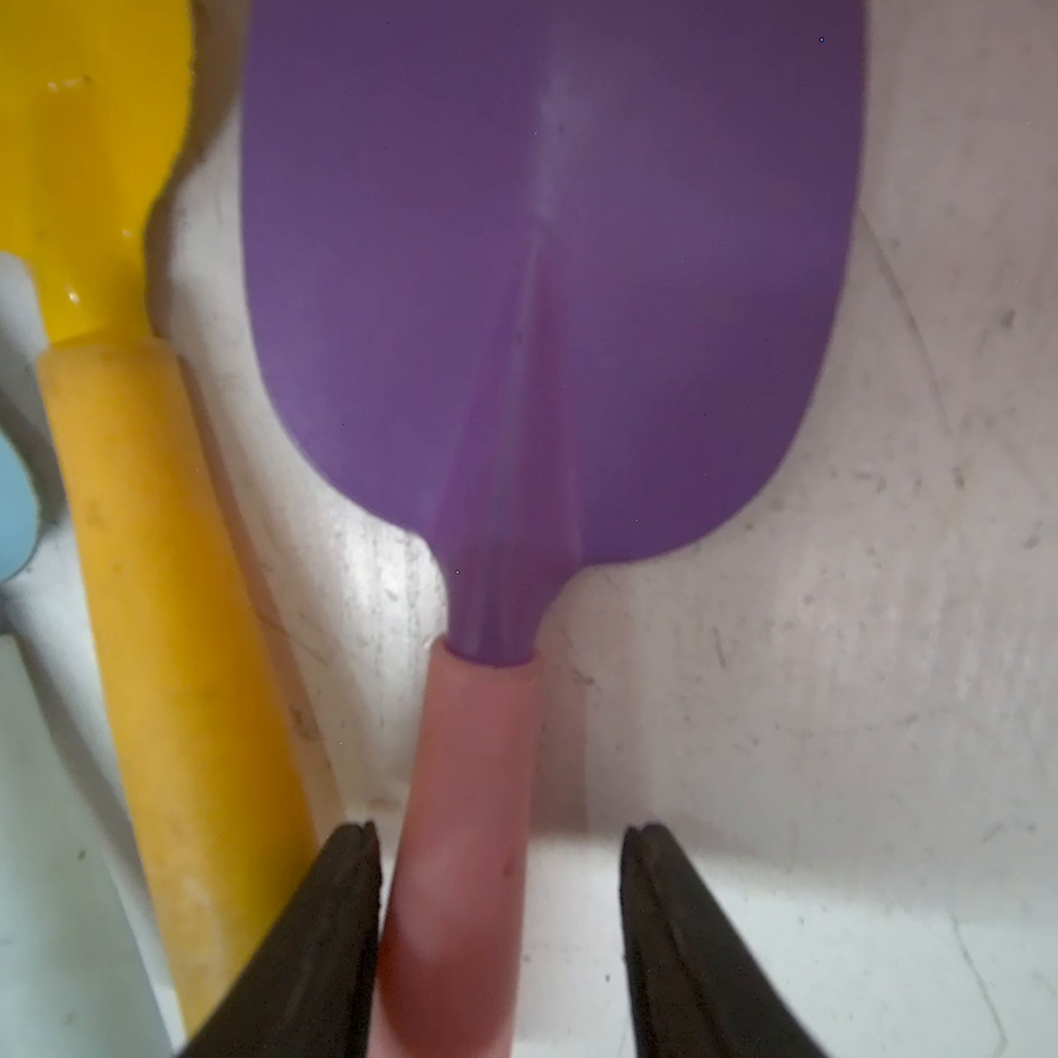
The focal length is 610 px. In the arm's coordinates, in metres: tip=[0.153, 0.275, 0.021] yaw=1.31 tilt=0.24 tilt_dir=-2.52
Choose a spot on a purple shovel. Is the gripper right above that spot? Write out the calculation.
Purple shovel: at (547, 258)
Going straight down, the gripper lands at: (518, 862)
Gap right in the image ≈ 0.002 m
Gap up in the image ≈ 0.082 m
Image right, in the arm's axes = (cos(yaw), sin(yaw)) = (cos(1.31), sin(1.31)) = (0.258, 0.966)
Image up, in the arm's axes = (-sin(yaw), cos(yaw)) = (-0.966, 0.258)
Move = gap right × image right + gap up × image up = 0.002 × (0.258, 0.966) + 0.082 × (-0.966, 0.258) = (-0.079, 0.023) m
New position = tip + move = (0.153, 0.275) + (-0.079, 0.023) = (0.074, 0.298) m
Distance to move = √((-0.079)² + 0.023²) = 0.082 m
Lined up (within 0.02 m)? 0.082 ≥ 0.02, so no
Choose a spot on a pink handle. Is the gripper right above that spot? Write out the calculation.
Pink handle: at (464, 820)
Going straight down, the gripper lands at: (518, 862)
Gap right in the image ≈ -0.006 m
Gap up in the image ≈ 0.016 m
Image right, in the arm's axes = (cos(yaw), sin(yaw)) = (cos(1.31), sin(1.31)) = (0.258, 0.966)
Image up, in the arm's axes = (-sin(yaw), cos(yaw)) = (-0.966, 0.258)
Move = gap right × image right + gap up × image up = -0.006 × (0.258, 0.966) + 0.016 × (-0.966, 0.258) = (-0.017, -0.002) m
New position = tip + move = (0.153, 0.275) + (-0.017, -0.002) = (0.136, 0.273) m
Distance to move = √((-0.017)² + (-0.002)²) = 0.017 m
Lined up (within 0.02 m)? 0.017 < 0.02, so yes
